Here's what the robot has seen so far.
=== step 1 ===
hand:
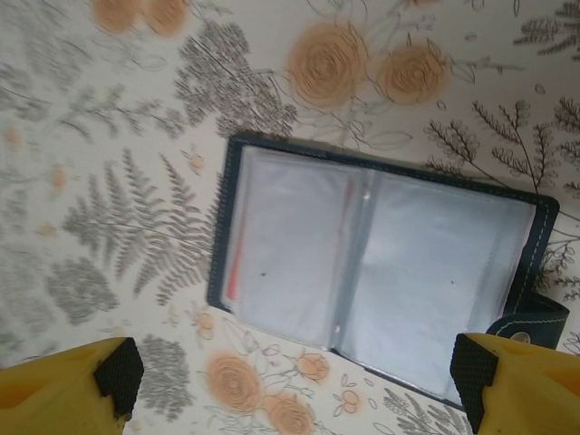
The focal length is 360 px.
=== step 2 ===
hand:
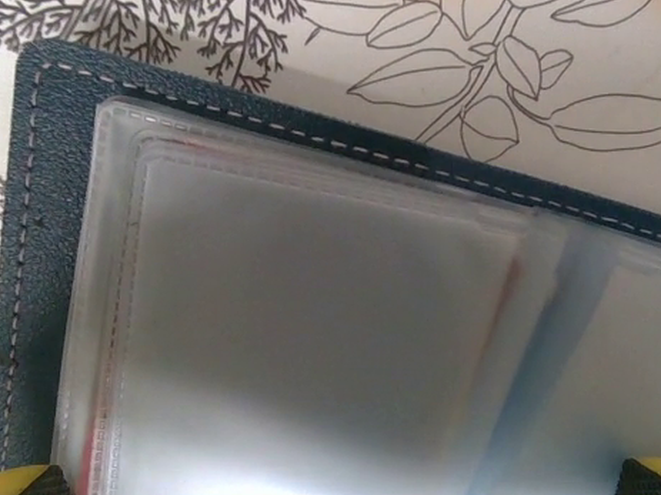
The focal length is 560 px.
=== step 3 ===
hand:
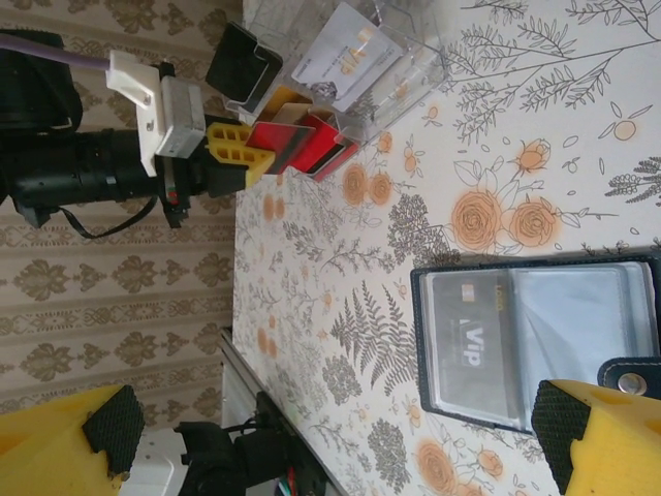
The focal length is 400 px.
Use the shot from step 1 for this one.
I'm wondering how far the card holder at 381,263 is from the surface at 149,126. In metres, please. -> approximately 0.162 m
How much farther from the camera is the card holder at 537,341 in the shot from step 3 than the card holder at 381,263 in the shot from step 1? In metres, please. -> 0.055 m
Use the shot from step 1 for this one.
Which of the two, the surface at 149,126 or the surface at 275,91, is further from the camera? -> the surface at 149,126
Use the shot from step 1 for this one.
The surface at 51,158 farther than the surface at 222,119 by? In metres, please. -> approximately 0.057 m
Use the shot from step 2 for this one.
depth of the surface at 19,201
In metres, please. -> approximately 0.090 m
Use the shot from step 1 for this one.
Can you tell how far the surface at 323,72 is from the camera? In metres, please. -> approximately 0.177 m
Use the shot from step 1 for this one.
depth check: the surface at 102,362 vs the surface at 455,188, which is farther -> the surface at 455,188
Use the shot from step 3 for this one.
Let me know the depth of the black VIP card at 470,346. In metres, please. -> approximately 0.264 m
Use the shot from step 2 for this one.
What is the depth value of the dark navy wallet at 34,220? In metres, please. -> approximately 0.090 m
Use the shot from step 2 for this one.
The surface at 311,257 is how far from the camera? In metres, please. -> approximately 0.086 m
